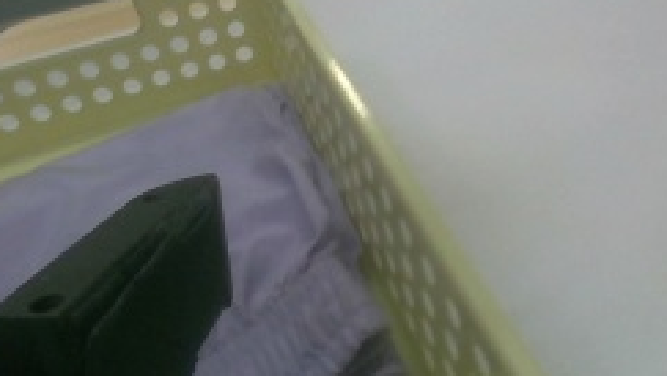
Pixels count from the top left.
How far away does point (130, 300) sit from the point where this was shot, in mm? 73
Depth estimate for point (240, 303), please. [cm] 21.4
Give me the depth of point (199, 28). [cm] 31.8
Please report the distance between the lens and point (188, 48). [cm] 32.3
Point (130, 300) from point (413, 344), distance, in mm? 151
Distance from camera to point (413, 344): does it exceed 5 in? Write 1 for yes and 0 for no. 1
